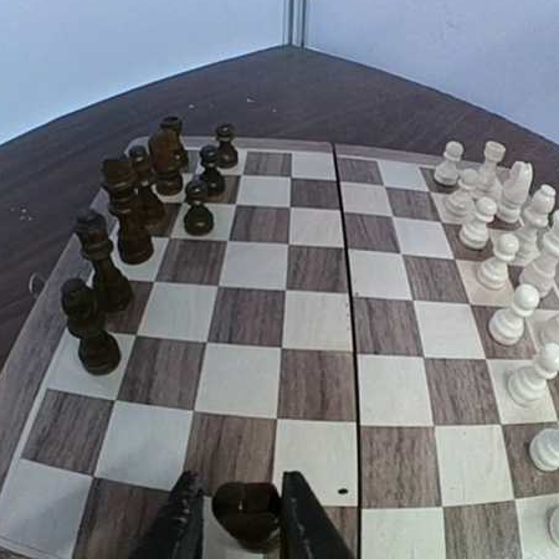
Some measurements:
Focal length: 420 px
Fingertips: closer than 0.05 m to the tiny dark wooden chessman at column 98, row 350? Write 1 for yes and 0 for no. 0
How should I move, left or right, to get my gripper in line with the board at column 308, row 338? Right
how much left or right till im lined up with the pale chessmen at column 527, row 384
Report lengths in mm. Right: 111 mm
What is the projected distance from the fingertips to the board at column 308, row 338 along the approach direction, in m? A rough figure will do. About 0.08 m
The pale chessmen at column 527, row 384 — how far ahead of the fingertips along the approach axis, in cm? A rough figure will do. About 4 cm
